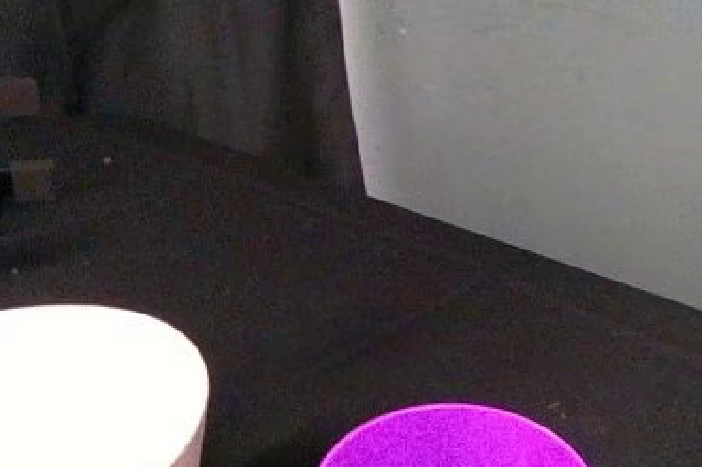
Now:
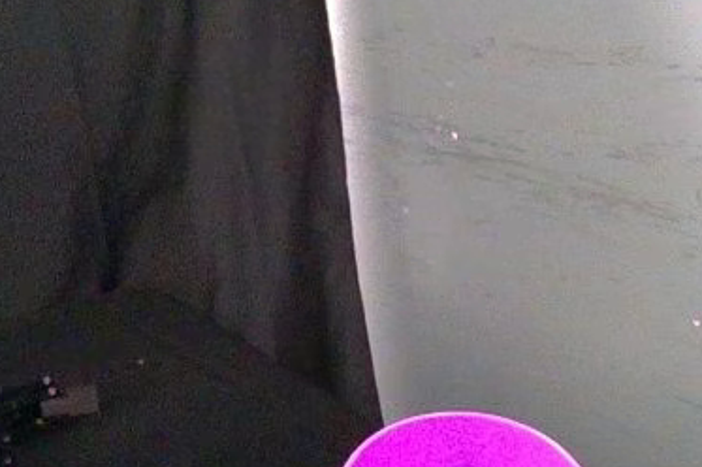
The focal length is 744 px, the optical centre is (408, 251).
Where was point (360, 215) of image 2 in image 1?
[352, 47]
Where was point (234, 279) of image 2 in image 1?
[215, 114]
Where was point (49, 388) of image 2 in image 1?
out of view
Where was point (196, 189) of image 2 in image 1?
[169, 5]
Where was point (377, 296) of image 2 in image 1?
[372, 140]
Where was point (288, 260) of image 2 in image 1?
[274, 90]
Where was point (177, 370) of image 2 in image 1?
[147, 166]
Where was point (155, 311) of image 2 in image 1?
[124, 127]
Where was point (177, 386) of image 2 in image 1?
[146, 178]
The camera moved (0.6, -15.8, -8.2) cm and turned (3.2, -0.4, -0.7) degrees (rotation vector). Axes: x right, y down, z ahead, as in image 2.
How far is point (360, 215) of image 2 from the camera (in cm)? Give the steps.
In image 1: (352, 47)
Lens distortion: small
Without the rotation = (352, 47) rotated by (-3.2, 0.4, 0.7) degrees = (360, 91)
Parallax in y = 91 - 215 = -124 px
Pixels from centre = 91 - 251 = -160 px
Depth = (focal length * move down - pixels from centre * move ahead) / parallax = (744 * (-15.8) - (-160) * (-8.2)) / (-124) = (-11755.2 - 1312) / (-124) = -13067.2 / (-124) = 105.4 cm
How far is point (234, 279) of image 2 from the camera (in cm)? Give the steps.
In image 1: (215, 114)
Lens distortion: small
Without the rotation = (215, 114) rotated by (-3.2, 0.4, 0.7) degrees = (224, 154)
Parallax in y = 154 - 279 = -125 px
Pixels from centre = 154 - 251 = -97 px
Depth = (focal length * move down - pixels from centre * move ahead) / parallax = (744 * (-15.8) - (-97) * (-8.2)) / (-125) = (-11755.2 - 795.4) / (-125) = -12550.6 / (-125) = 100.4 cm
